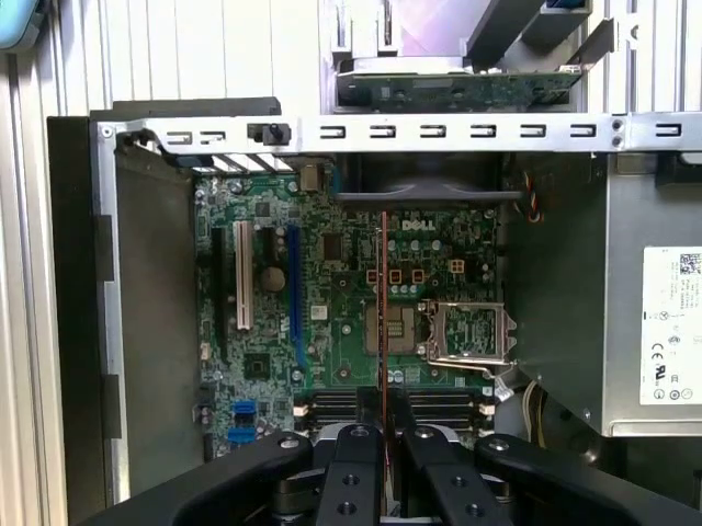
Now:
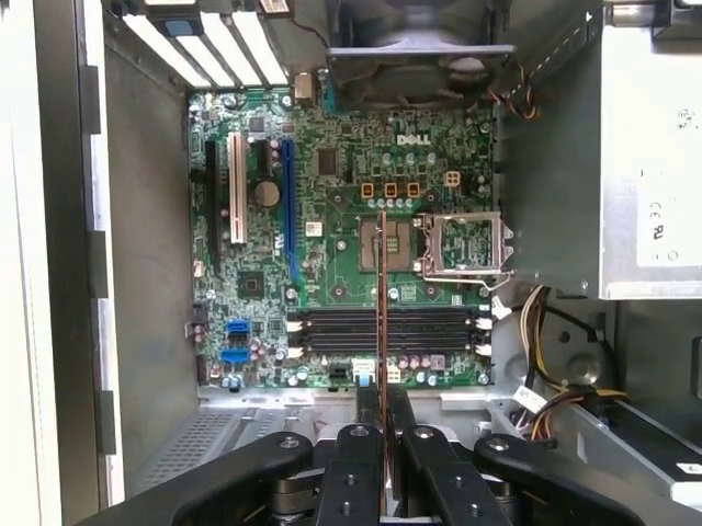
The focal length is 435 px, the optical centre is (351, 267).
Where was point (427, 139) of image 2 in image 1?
[431, 225]
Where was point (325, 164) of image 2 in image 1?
[330, 249]
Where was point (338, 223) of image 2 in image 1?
[343, 306]
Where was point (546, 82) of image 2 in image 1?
[550, 193]
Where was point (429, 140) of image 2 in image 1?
[433, 226]
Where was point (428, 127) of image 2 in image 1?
[432, 213]
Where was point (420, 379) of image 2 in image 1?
hidden
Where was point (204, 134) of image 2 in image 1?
[211, 218]
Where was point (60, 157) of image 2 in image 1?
[74, 304]
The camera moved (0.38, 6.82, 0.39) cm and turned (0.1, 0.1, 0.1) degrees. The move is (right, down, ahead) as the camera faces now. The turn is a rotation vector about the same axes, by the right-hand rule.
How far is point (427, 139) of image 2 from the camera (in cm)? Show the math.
Match in image 1: (431, 225)
Lens distortion: small
With the camera's turn undone = (431, 225) rotated by (-0.1, -0.1, -0.1) degrees = (430, 226)
Disparity in y = 226 - 139 = 87 px
Pixels from centre = 226 - 267 = -41 px
Depth = (focal length × move down - pixels from centre × move ahead) / disparity = (435 × 6.82 - (-41) × 0.39) / 87 = (2966.7 - (-15.99)) / 87 = 2982.69 / 87 = 34.3 cm
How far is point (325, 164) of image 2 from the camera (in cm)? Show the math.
Match in image 1: (330, 249)
Lens distortion: small
With the camera's turn undone = (330, 249) rotated by (-0.1, -0.1, -0.1) degrees = (329, 250)
Disparity in y = 250 - 164 = 86 px
Pixels from centre = 250 - 267 = -17 px
Depth = (focal length × move down - pixels from centre × move ahead) / disparity = (435 × 6.82 - (-17) × 0.39) / 86 = (2966.7 - (-6.63)) / 86 = 2973.33 / 86 = 34.6 cm
